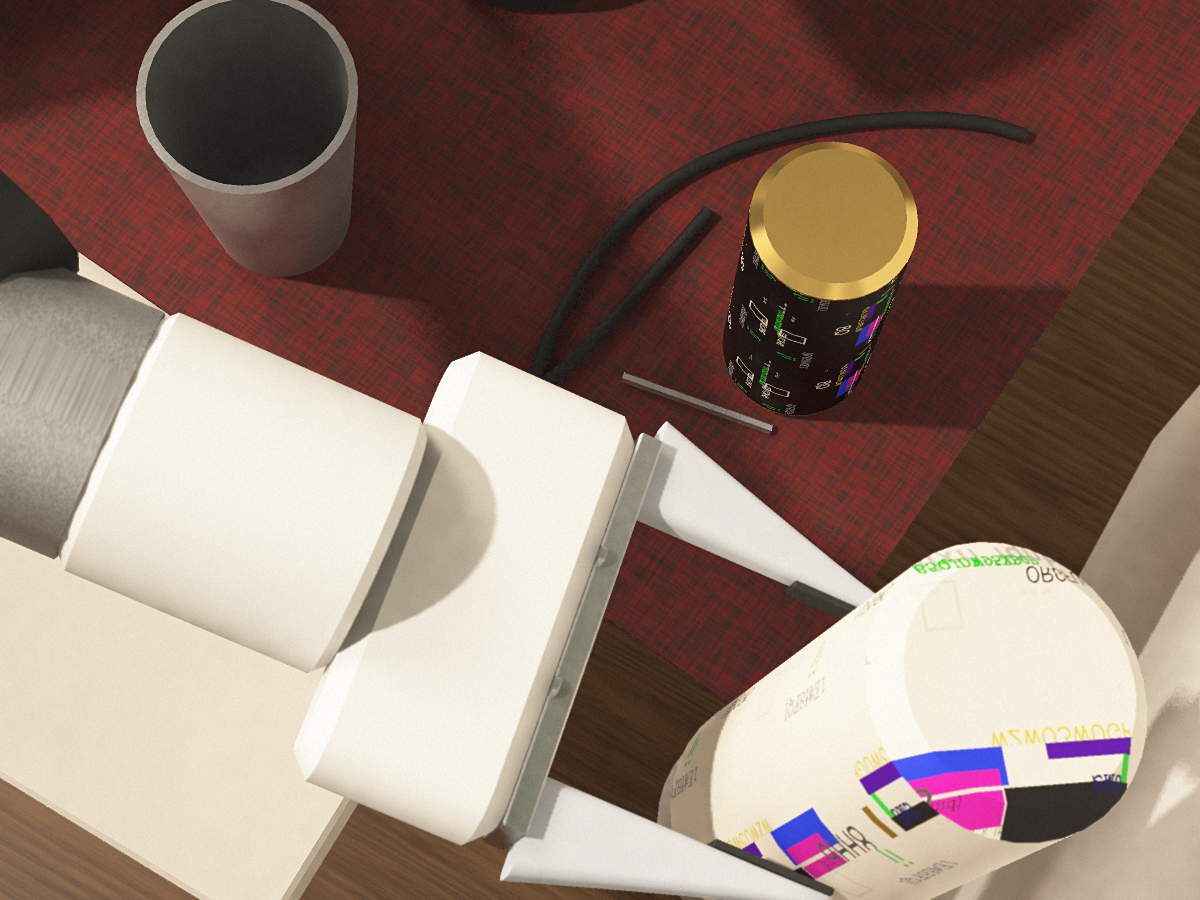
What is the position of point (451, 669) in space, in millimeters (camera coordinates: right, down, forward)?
(-33, 49, 548)

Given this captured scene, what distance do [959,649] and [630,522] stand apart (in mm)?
95

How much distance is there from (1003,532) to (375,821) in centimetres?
44.4

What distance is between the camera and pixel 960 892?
1.217m

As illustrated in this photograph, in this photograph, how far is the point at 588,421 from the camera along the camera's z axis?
0.580 meters

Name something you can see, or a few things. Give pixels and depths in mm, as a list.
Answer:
- can [816, 275]: 764 mm
- cup [256, 127]: 892 mm

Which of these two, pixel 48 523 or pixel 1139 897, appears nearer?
pixel 48 523

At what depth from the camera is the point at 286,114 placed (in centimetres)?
88.5

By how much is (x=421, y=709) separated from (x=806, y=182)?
289 millimetres

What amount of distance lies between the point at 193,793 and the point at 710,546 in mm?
326

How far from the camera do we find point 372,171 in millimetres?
915

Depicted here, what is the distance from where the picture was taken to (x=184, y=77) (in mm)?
836

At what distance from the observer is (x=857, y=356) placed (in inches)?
32.95

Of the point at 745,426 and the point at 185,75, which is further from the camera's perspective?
the point at 745,426

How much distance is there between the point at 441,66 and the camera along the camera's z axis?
3.040 ft

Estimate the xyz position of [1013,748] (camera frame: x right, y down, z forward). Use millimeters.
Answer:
(86, 62, 511)

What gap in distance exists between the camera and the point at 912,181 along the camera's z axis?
36.12 inches

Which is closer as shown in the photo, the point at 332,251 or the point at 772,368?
the point at 772,368
